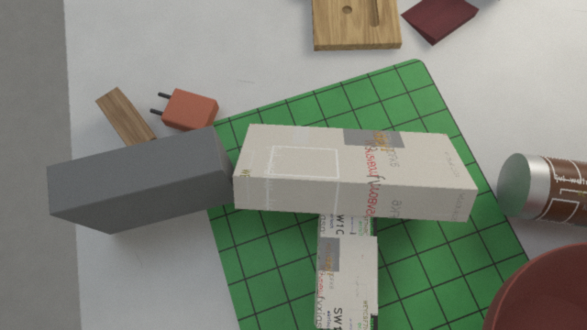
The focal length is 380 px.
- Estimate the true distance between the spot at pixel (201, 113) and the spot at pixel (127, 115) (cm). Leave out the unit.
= 7
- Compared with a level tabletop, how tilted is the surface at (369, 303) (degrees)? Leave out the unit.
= 0
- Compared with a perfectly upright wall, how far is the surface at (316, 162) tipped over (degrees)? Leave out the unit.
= 52
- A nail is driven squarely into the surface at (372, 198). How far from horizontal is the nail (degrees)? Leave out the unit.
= 38
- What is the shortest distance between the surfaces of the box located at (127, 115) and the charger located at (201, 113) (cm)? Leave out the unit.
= 1
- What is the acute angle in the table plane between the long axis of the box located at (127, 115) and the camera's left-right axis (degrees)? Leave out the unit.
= 52
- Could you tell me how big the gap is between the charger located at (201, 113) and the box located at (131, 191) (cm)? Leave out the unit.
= 3
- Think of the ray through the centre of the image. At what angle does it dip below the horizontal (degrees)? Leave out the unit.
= 71
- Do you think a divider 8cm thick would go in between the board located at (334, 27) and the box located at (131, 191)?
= yes
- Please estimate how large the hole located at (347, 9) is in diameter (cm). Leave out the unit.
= 1
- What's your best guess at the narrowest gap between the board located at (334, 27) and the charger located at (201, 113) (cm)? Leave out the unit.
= 12
